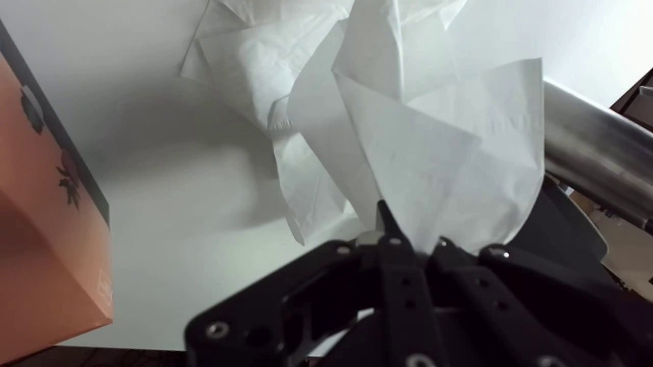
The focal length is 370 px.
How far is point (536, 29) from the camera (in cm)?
41.6
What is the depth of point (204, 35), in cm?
27.4
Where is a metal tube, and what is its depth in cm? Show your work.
Position in the image: (597, 144)
Edge pixels: (579, 191), (622, 117)
Size in the image = sqrt((622 - 579)**2 + (191 - 117)**2) = 86 px
True size ~ 9.1 cm
Depth = focal length * true size / size in the image = 370 * 9.1 / 86 = 39.2 cm
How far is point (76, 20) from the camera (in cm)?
23.8
